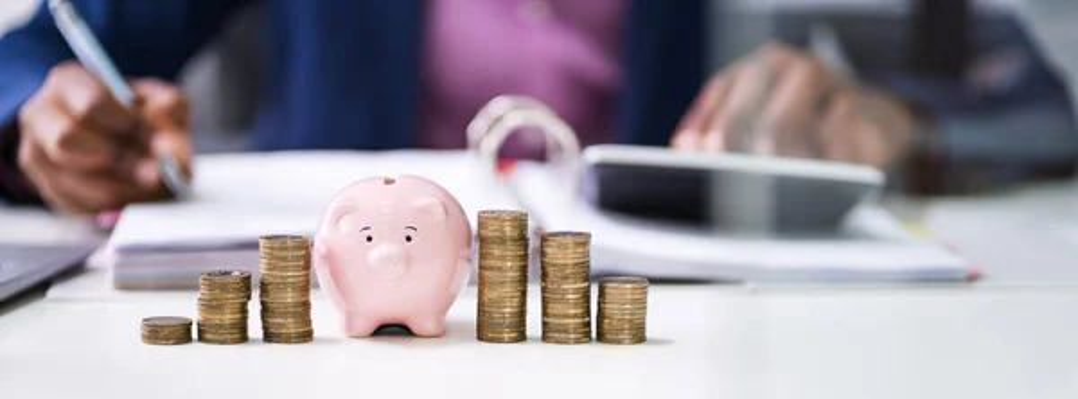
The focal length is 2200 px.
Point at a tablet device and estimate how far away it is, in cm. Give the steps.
Position in the image: (726, 187)
Opposite edges: (579, 180), (877, 191)
Apparent size = sqrt((877 - 579)^2 + (191 - 180)^2) = 298 px
True size: about 18.0 cm
Depth = focal length * true size / apparent size = 2200 * 18.0 / 298 = 132.9 cm
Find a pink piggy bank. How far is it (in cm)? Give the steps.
Position in the image: (392, 254)
Opposite edges: (365, 335), (417, 177)
Apparent size = sqrt((417 - 365)^2 + (335 - 177)^2) = 166 px
True size: about 7.8 cm
Depth = focal length * true size / apparent size = 2200 * 7.8 / 166 = 103.4 cm
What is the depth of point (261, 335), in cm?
104.4
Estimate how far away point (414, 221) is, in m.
1.023
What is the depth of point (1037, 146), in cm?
177.3
